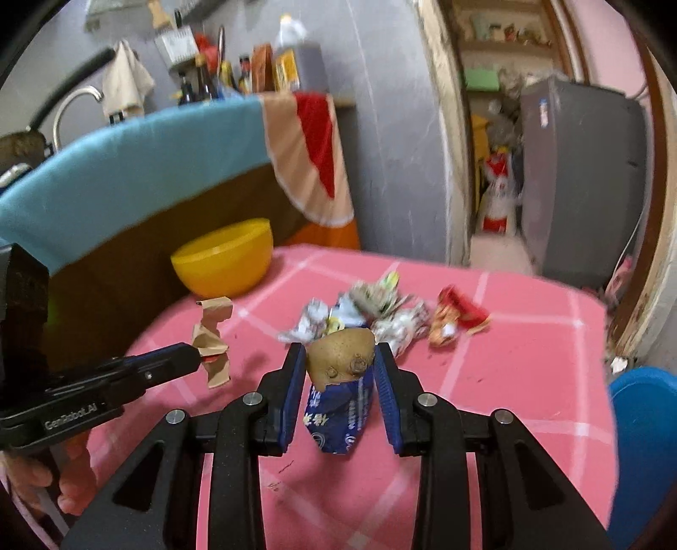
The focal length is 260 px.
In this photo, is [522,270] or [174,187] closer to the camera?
[174,187]

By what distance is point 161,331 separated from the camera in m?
0.242

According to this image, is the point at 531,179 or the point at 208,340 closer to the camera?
the point at 208,340

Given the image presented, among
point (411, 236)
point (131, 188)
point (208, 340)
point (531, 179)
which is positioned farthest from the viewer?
point (531, 179)

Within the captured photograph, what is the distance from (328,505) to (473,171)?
142.4 centimetres

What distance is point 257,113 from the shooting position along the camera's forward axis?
0.976ft

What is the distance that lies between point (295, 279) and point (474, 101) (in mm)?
1482

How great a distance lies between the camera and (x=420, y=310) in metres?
0.194

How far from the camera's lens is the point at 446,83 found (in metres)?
0.397

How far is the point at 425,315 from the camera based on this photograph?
0.636ft

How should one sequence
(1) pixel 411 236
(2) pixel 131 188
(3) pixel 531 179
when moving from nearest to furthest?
(2) pixel 131 188 < (1) pixel 411 236 < (3) pixel 531 179

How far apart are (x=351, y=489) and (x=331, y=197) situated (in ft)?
1.551

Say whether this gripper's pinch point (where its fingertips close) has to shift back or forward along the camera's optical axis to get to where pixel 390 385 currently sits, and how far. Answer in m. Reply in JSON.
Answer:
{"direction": "back", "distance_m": 0.045}

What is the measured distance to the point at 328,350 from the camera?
4.49 inches

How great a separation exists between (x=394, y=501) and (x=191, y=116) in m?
0.382

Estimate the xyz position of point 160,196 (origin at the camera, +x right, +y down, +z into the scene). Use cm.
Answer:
(-19.9, -9.7, 23.4)

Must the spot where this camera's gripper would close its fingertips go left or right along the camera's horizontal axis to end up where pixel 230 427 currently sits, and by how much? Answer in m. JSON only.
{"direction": "left", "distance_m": 0.031}

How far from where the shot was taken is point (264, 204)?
388 millimetres

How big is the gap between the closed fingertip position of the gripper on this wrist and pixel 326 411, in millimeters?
43

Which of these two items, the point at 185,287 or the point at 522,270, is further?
the point at 522,270

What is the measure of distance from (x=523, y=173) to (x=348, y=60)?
43.95 inches

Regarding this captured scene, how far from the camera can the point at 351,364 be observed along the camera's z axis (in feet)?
0.361

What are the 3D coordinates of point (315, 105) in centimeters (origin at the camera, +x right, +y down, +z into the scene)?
(-3.8, -31.5, 38.8)

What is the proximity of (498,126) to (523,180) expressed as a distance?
0.323 m

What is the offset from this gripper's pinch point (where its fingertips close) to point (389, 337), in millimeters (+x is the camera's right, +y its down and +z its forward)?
(36, 3, 49)

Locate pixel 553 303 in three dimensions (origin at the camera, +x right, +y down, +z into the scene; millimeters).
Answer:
(197, 19, 174)

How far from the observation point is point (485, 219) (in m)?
1.239
